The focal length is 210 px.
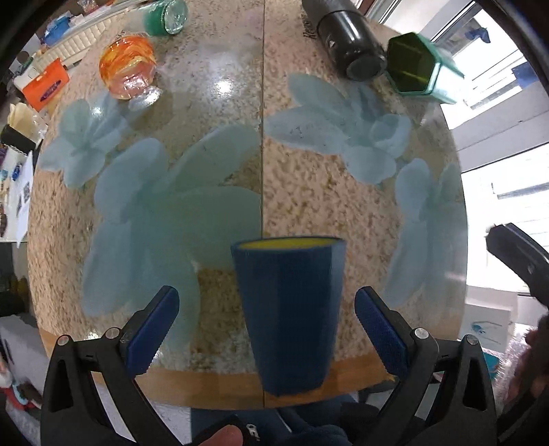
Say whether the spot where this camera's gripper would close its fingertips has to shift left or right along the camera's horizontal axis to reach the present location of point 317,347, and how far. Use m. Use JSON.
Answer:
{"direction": "right", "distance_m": 0.032}

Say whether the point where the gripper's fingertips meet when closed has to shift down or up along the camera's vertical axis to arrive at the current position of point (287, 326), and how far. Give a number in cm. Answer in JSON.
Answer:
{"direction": "down", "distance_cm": 2.5}

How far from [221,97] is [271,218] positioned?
14.3cm

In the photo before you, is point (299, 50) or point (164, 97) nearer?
point (164, 97)

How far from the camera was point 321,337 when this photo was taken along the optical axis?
0.123 m

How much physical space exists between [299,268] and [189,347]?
0.145 metres

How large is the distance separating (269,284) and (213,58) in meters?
0.267

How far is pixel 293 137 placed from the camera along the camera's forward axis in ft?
0.651

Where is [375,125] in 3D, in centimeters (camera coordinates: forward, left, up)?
(21.5, -13.0, 12.7)

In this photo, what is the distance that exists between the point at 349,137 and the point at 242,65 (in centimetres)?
15.6

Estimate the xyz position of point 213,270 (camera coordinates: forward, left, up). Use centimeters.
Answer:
(17.9, 5.0, -3.8)

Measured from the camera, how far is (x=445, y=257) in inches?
8.65

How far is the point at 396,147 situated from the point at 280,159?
0.155 m

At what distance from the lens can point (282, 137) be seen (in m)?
0.197

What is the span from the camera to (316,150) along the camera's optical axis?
201mm

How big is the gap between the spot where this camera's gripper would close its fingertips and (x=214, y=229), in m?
0.079

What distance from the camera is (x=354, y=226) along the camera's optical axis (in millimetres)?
201

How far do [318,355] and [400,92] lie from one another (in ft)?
1.159

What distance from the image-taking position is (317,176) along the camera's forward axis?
199mm

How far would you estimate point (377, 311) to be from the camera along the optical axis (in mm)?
86

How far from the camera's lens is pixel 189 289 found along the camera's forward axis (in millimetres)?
175

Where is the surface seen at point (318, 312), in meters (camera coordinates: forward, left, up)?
(0.121, -0.030, -0.052)

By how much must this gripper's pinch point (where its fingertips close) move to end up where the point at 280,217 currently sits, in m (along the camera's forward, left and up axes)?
(0.060, -0.009, 0.045)
